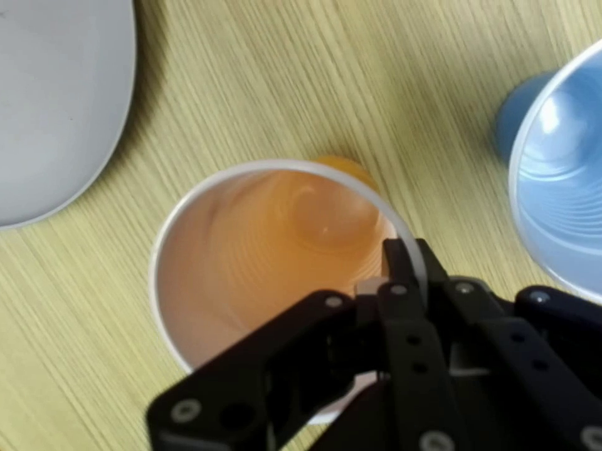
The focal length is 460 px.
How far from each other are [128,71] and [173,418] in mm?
236

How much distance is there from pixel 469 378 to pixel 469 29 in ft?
0.66

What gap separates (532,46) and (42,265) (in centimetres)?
33.4

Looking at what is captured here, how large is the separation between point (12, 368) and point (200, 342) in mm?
272

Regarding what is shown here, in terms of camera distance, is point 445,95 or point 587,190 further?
point 445,95

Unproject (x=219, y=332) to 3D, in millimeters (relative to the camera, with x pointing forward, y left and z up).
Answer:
(177, 31, -41)

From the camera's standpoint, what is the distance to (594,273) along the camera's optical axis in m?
0.16

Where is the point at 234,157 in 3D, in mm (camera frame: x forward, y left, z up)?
(280, 40, 41)

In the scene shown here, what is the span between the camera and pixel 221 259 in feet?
0.63

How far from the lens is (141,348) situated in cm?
33.3

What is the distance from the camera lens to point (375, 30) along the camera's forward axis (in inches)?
9.61

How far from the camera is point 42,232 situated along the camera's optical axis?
1.050ft

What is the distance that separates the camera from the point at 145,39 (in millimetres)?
269

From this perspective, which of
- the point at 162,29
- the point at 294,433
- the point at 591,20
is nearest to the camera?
the point at 294,433

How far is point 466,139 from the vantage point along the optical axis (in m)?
0.25

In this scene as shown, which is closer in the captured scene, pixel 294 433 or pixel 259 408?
pixel 259 408

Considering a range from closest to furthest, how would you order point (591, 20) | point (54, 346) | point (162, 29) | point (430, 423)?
point (430, 423) → point (591, 20) → point (162, 29) → point (54, 346)

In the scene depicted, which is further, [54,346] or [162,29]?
[54,346]

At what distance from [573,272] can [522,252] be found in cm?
11.1

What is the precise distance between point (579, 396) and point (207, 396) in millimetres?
68

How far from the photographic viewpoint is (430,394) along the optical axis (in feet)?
0.27

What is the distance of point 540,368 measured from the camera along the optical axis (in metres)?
0.09

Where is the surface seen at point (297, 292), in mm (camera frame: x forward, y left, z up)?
(217, 1, -32)
